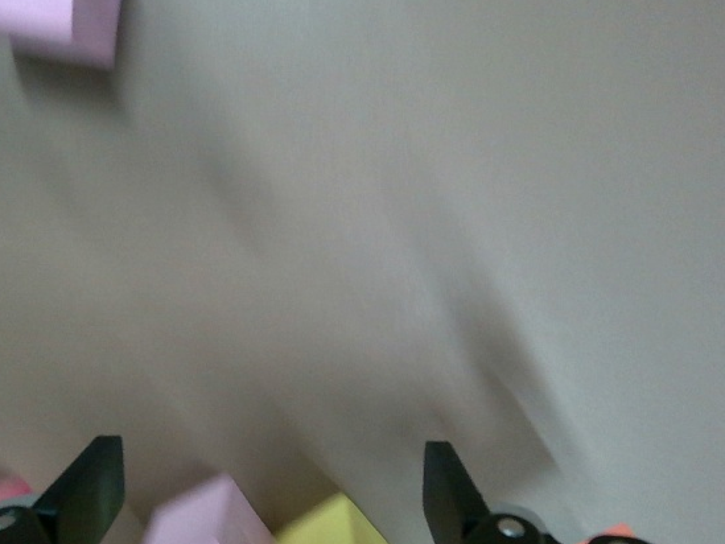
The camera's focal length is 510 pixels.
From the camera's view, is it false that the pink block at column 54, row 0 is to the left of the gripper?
no
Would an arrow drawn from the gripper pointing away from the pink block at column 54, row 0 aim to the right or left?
right
